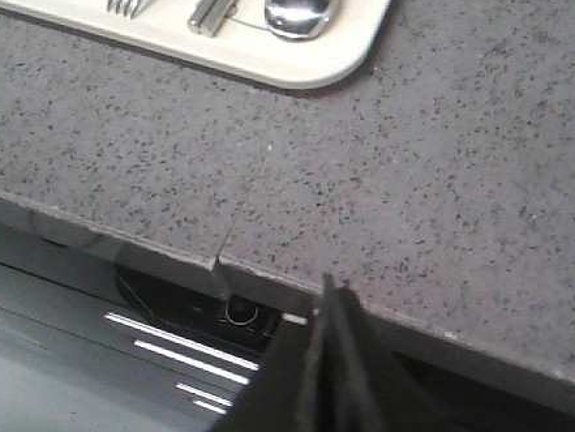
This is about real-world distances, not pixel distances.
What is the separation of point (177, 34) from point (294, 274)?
142mm

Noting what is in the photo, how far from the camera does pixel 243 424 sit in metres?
0.076

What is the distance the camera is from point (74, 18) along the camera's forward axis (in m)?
0.321

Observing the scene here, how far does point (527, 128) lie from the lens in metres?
0.281

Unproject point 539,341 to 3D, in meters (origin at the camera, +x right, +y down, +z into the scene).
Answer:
(0.093, 0.046, 0.238)

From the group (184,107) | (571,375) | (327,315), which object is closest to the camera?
(327,315)

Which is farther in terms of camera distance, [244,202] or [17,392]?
[17,392]

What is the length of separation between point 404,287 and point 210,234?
0.083 metres

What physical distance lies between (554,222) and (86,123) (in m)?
0.212

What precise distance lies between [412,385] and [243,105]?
0.232 metres

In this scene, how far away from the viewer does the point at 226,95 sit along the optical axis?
304 millimetres

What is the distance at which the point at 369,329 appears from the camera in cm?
9.9

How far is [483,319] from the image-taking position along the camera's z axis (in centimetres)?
24.4

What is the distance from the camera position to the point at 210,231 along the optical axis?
10.69 inches

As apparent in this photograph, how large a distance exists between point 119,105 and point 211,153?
0.055m

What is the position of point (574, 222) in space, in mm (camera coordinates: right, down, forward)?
(116, 3, 258)

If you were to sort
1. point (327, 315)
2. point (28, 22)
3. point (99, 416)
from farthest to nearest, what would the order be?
point (99, 416)
point (28, 22)
point (327, 315)

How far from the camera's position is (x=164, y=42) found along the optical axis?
308 millimetres

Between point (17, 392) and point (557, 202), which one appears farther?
point (17, 392)

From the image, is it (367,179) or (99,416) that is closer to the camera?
(367,179)

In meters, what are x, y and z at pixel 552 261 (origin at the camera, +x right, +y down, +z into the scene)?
(0.104, 0.018, 0.252)

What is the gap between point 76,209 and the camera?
11.09 inches
